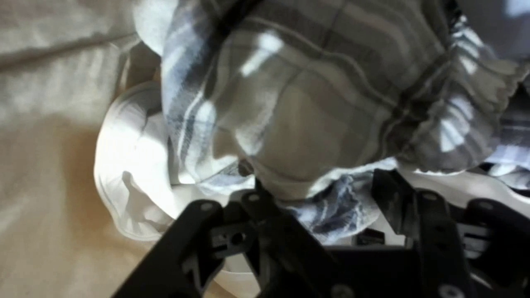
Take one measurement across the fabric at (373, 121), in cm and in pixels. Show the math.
Real span ≈ 14.6 cm
Edges: (166, 121), (497, 121)
Span in the image = 497 − 166 = 331 px
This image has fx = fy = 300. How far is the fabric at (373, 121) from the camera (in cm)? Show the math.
Distance from the camera = focal length × real span ÷ span in the image = 300 × 14.6 ÷ 331 = 13.2 cm
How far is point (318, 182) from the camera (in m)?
0.132
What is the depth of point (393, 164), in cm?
13.6
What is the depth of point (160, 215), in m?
0.233
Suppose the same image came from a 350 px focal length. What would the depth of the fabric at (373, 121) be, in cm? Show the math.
Distance from the camera = focal length × real span ÷ span in the image = 350 × 14.6 ÷ 331 = 15.4 cm
